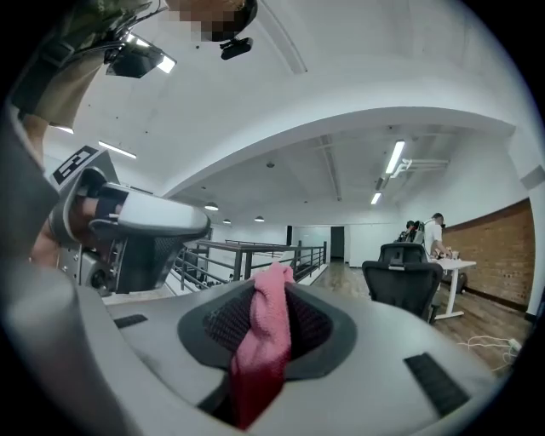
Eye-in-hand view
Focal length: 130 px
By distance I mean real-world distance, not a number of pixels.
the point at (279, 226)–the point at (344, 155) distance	3.8 metres
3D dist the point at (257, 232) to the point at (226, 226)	2.0 metres
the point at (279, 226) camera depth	5.7 metres
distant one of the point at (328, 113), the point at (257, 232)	the point at (257, 232)
